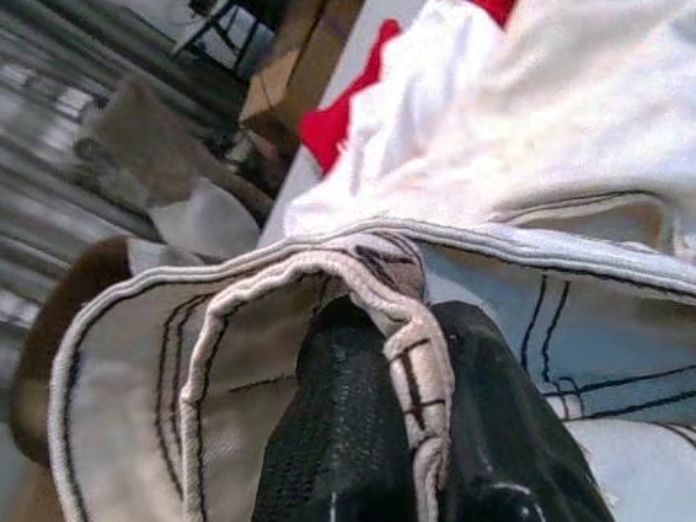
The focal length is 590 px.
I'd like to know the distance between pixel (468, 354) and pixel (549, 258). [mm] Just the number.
38
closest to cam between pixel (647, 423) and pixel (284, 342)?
pixel (284, 342)
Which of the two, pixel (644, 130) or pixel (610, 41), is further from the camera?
pixel (610, 41)
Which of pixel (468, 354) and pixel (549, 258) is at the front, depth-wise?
pixel (468, 354)
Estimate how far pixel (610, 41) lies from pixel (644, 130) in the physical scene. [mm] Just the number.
52
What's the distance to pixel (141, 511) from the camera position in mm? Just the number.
101
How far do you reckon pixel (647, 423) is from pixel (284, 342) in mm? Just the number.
75
